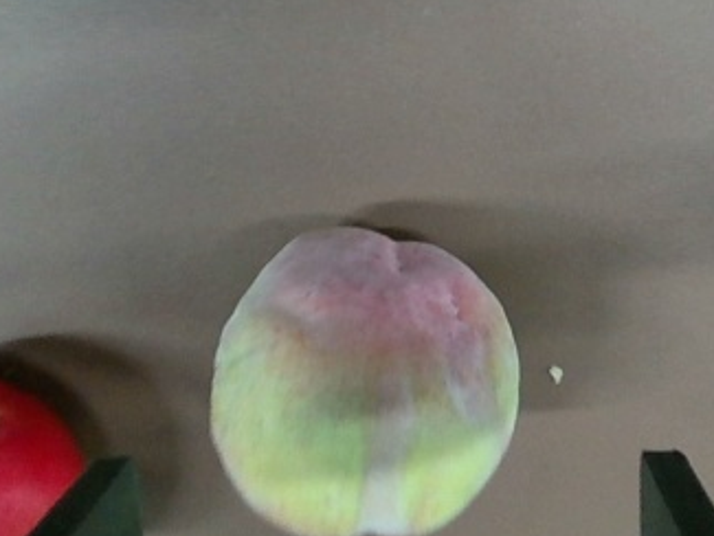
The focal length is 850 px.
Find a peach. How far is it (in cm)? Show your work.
Position in the image: (365, 376)
Endpoints: (214, 386), (517, 386)
Apparent size = 517 - 214 = 303 px
Physical size ~ 7.2 cm
Distance from the camera = focal length * physical size / apparent size = 850 * 7.2 / 303 = 20.2 cm
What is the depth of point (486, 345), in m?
0.202
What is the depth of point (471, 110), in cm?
23.0
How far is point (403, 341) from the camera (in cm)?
19.1
